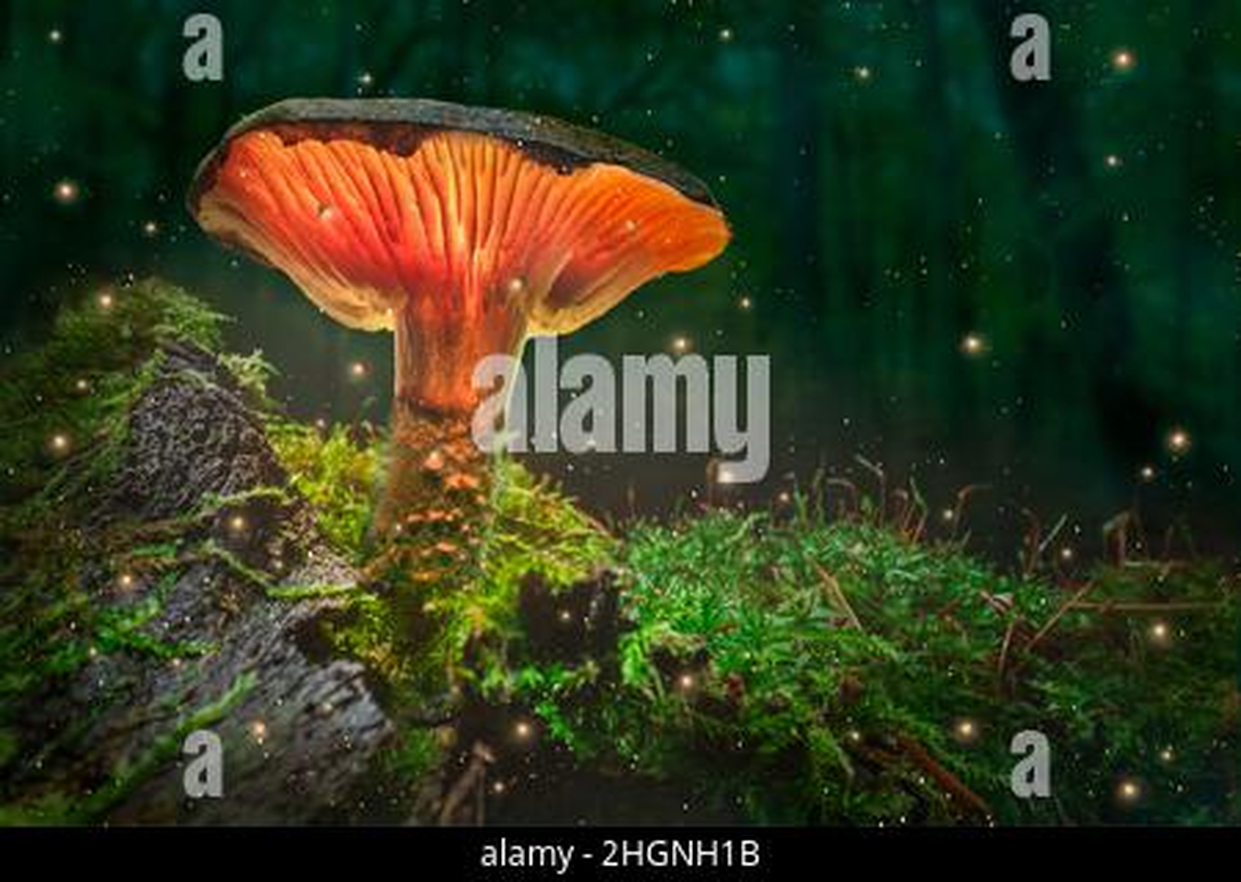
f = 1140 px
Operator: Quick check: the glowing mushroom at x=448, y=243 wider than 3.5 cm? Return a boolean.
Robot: true
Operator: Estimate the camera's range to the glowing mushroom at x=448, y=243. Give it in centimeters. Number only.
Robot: 14.6
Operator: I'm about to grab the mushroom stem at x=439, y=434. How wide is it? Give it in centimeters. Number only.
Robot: 1.3
